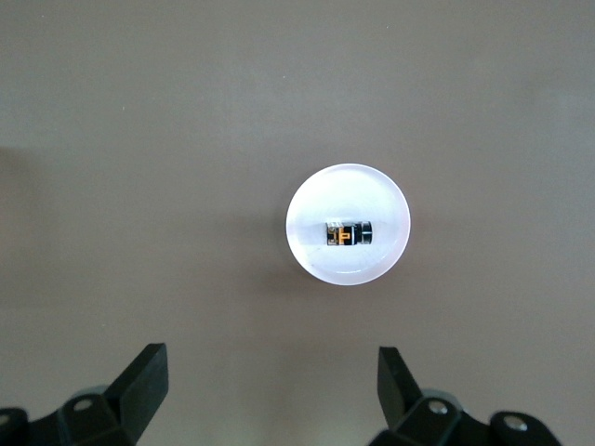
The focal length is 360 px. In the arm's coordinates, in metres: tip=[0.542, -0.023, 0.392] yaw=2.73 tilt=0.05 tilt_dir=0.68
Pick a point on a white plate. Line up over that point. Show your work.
White plate: at (344, 192)
Spot straight below the gripper: (295, 223)
Error right in the image: about 0.074 m
Error up in the image: about 0.045 m
Image right, in the arm's axes = (cos(yaw), sin(yaw)) = (cos(2.73), sin(2.73)) = (-0.916, 0.400)
Image up, in the arm's axes = (-sin(yaw), cos(yaw)) = (-0.400, -0.916)
Move = error right * image right + error up * image up = 0.074 * (-0.916, 0.400) + 0.045 * (-0.400, -0.916) = (-0.086, -0.012) m
Target = tip + move = (0.542, -0.023) + (-0.086, -0.012) = (0.456, -0.035) m
Length of the move = sqrt((-0.086)^2 + (-0.012)^2) = 0.087 m
Lined up already (within 0.02 m)? 0.087 >= 0.02, so no
